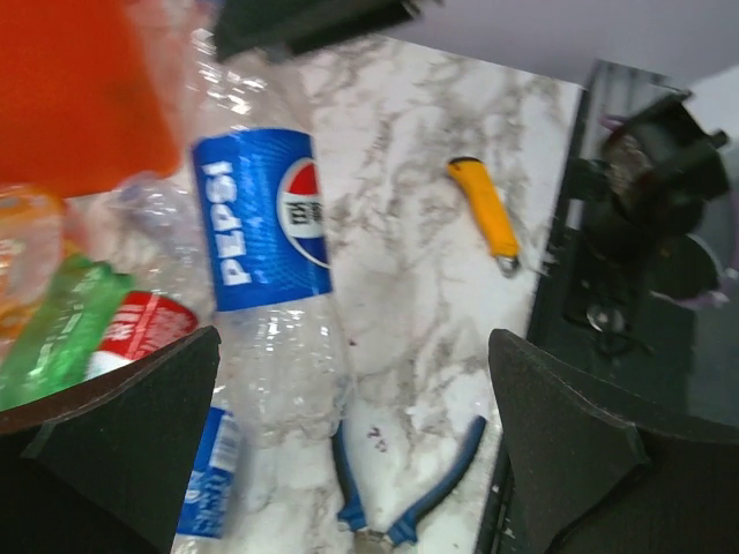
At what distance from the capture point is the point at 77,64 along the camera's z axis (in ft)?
1.166

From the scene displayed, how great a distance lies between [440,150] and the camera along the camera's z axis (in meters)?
0.519

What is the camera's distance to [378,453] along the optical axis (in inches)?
13.50

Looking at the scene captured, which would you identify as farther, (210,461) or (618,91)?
(618,91)

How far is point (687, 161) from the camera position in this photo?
1.020 feet

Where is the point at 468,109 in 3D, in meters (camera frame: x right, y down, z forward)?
(0.118, -0.215, 0.560)

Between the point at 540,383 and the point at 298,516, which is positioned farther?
the point at 298,516

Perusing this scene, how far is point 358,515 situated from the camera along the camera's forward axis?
301mm

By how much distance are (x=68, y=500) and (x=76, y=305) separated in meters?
0.310

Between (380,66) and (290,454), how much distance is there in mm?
497

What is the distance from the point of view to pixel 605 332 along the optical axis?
39.8 centimetres

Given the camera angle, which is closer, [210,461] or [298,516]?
[210,461]

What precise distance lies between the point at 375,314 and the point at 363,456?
0.399ft

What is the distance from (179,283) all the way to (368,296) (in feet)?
0.572

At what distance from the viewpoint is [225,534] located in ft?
1.017

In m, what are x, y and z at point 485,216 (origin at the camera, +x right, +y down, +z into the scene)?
(0.111, -0.066, 0.449)

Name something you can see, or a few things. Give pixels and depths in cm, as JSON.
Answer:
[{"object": "held bottle", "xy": [260, 219], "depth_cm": 19.7}]

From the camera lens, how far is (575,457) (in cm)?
8.6
